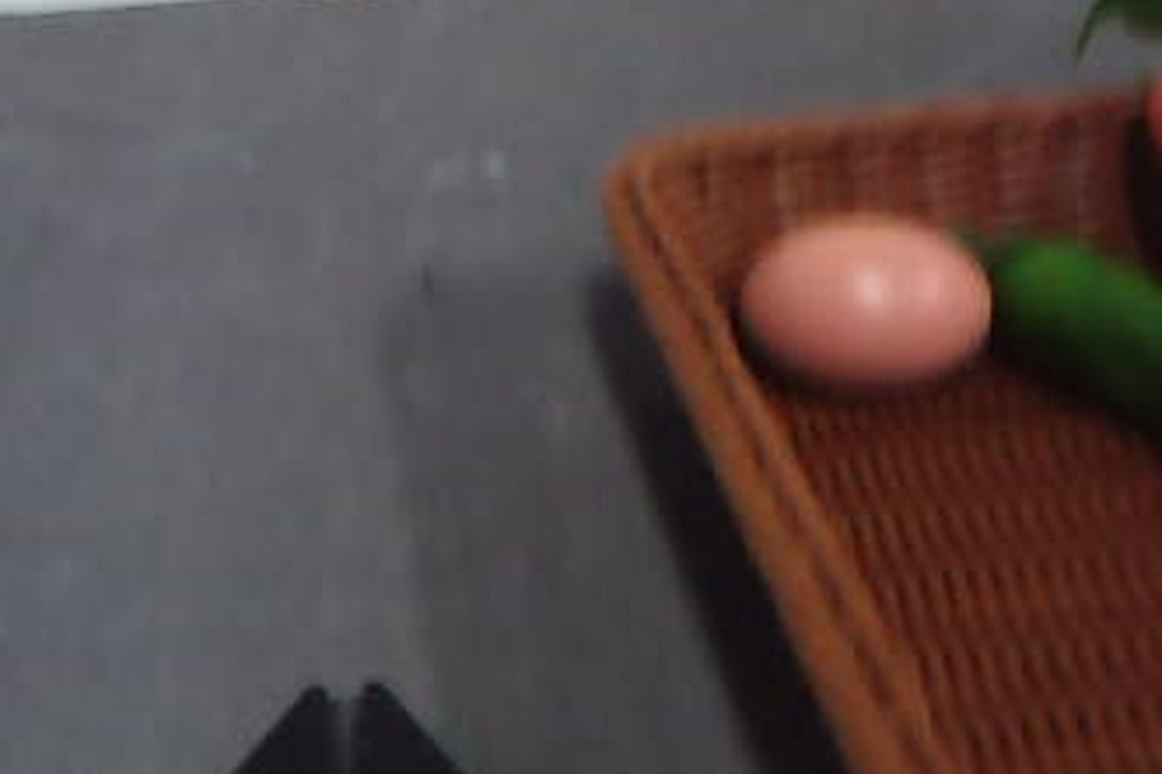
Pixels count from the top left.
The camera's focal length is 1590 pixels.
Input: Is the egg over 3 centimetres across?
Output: Yes.
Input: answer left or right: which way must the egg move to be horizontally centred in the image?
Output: Left.
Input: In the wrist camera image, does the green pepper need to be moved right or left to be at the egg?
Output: Left.
